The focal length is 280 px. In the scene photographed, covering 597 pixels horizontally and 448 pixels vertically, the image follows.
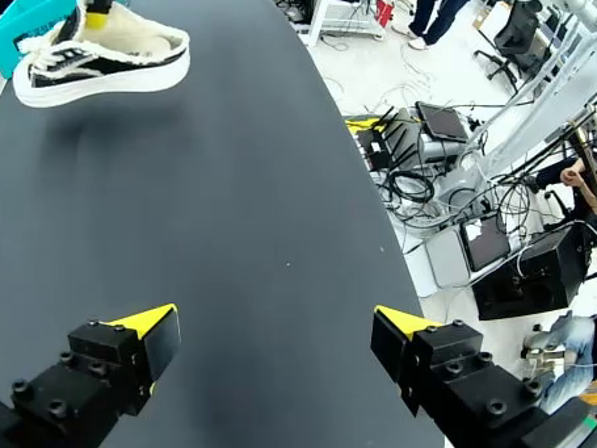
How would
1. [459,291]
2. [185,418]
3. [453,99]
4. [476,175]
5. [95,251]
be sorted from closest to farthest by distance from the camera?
[185,418] → [95,251] → [476,175] → [459,291] → [453,99]

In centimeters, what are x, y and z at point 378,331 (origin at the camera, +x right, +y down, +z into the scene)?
(3.5, 4.6, 10.9)

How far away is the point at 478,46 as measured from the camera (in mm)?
2317

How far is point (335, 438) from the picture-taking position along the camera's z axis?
257 mm

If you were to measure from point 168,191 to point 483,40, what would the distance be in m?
4.216

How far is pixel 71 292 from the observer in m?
0.245

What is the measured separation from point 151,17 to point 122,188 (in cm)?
43.5

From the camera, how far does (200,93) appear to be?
1.200 feet

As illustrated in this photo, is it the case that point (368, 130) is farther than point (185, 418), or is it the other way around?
point (368, 130)

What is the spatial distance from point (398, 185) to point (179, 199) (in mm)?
1063

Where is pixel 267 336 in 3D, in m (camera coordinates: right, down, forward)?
(-0.033, 0.123, 0.284)

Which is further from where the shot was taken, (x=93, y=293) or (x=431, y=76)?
(x=431, y=76)

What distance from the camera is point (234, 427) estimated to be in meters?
0.242

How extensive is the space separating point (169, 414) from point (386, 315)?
0.278 metres

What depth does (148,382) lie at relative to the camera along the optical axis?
0.253 ft

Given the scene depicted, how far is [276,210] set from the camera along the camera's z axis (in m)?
0.331

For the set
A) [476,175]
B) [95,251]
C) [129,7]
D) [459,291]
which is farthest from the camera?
[459,291]

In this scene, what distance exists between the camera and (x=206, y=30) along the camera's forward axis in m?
0.421

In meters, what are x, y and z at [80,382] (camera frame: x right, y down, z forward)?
(-0.058, 0.045, 0.049)

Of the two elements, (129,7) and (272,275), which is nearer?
(272,275)

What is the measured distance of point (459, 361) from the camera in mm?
67

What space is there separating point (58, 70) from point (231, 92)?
0.841 feet

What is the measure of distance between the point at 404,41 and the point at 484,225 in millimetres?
1810
